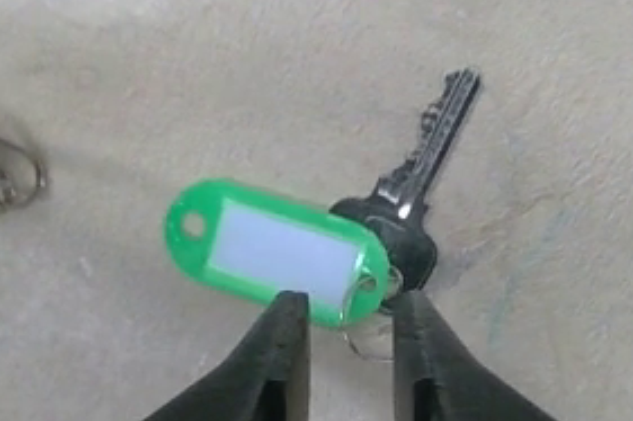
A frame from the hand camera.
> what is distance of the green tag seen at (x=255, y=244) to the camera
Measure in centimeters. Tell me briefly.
That's 18.5 centimeters.
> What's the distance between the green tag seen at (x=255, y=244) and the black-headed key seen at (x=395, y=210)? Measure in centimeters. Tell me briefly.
My estimate is 3.0 centimeters.
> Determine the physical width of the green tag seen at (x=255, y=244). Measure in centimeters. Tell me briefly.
roughly 2.3 centimeters
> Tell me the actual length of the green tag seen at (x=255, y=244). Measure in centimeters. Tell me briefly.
Roughly 4.8 centimeters at its longest.
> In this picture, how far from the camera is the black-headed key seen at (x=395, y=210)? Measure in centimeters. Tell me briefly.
The camera is 18.2 centimeters from the black-headed key seen at (x=395, y=210).
